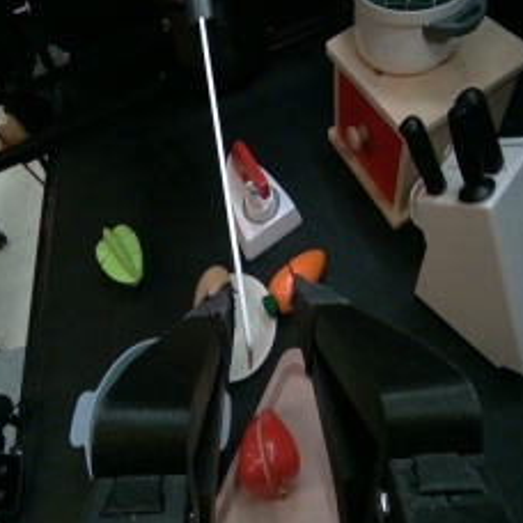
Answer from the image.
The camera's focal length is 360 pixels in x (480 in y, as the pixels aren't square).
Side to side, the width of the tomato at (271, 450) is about 5 cm.
